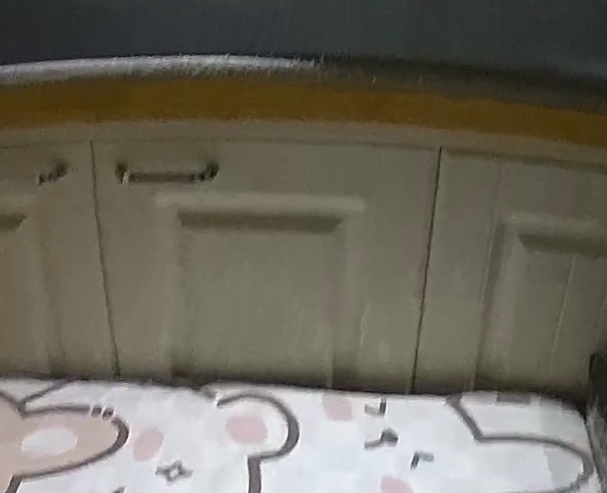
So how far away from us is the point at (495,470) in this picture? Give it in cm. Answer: Roughly 63.4 cm from the viewpoint.
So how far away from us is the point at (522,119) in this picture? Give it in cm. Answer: Roughly 60.8 cm from the viewpoint.
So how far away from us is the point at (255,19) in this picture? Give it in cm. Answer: Roughly 58.6 cm from the viewpoint.
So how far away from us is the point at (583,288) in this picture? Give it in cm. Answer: Roughly 69.5 cm from the viewpoint.
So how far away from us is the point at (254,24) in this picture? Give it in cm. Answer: Roughly 58.7 cm from the viewpoint.
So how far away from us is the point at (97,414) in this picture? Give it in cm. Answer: Roughly 71.9 cm from the viewpoint.
